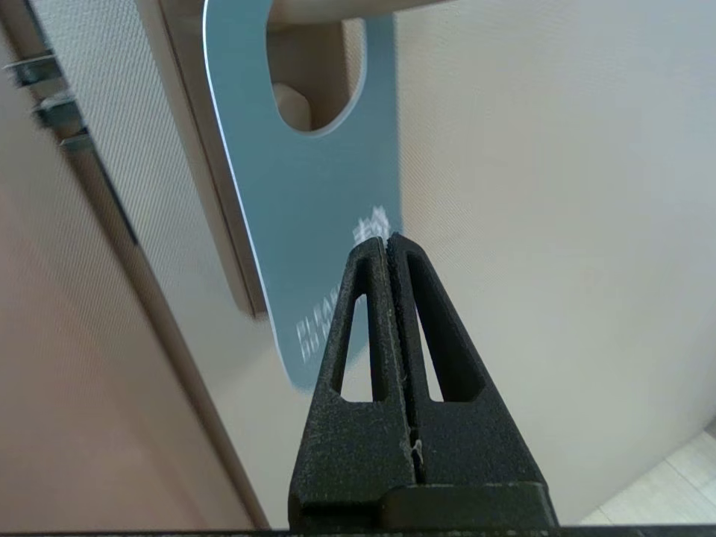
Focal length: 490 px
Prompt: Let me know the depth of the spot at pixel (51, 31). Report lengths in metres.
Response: ~0.167 metres

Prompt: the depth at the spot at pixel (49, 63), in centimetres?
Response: ~18.1 centimetres

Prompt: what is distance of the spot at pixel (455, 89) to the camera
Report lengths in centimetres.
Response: ~26.7 centimetres

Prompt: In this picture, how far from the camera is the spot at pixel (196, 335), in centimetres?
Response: ~27.1 centimetres

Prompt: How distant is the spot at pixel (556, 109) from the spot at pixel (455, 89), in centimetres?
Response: ~8.4 centimetres

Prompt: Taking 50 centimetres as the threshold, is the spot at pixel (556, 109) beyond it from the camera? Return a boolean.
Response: false

